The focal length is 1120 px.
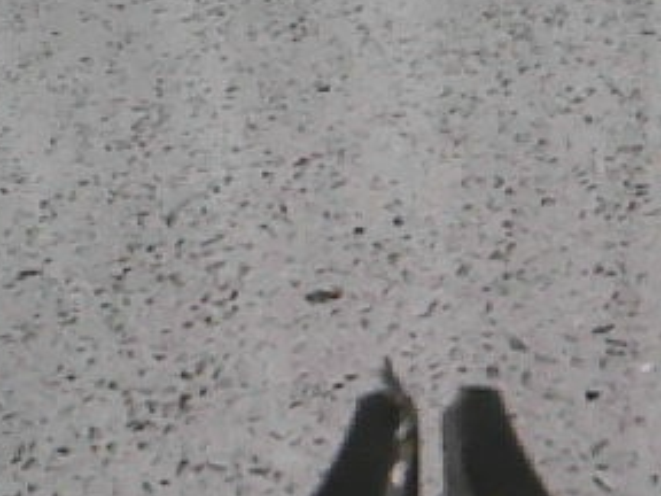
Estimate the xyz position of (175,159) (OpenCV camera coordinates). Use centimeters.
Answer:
(-3.1, -1.8, 23.1)

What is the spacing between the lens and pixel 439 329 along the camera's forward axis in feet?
0.610

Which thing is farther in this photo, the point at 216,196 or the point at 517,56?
the point at 517,56

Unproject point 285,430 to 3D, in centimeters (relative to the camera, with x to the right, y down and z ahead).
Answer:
(-0.7, 2.7, 17.4)

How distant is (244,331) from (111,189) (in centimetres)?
5.2

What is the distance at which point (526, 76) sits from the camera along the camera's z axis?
24.0 cm

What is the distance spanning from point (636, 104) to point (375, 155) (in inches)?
2.19

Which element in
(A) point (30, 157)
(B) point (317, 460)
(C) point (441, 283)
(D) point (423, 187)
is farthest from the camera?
(A) point (30, 157)

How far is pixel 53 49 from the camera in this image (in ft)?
0.891

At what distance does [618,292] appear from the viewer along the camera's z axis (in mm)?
187

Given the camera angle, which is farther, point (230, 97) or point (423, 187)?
point (230, 97)

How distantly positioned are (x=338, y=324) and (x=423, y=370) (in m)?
0.018

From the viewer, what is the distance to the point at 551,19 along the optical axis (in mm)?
258

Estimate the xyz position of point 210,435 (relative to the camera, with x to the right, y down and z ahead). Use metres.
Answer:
(-0.018, 0.028, 0.175)

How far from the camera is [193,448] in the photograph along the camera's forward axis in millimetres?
174

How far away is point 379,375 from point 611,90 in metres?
0.091

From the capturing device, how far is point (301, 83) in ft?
0.813

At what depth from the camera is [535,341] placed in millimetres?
181

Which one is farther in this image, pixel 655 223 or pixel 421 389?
pixel 655 223

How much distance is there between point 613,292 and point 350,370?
4.6 centimetres

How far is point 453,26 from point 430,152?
50mm

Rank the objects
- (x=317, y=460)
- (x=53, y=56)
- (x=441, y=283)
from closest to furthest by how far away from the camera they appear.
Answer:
(x=317, y=460)
(x=441, y=283)
(x=53, y=56)

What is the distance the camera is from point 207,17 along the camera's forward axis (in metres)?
0.275
